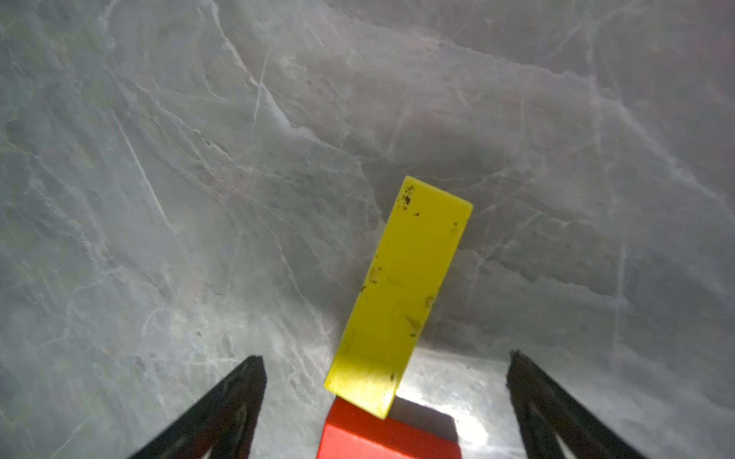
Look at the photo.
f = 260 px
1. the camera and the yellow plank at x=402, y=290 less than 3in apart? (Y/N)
N
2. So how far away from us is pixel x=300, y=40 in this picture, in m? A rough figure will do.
approx. 0.12m
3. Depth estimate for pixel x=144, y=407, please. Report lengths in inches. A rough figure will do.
approx. 5in
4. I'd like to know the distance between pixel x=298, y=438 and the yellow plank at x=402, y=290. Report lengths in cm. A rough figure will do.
approx. 9cm
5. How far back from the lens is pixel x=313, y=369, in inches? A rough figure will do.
approx. 5in
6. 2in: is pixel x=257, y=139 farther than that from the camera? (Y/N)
Y
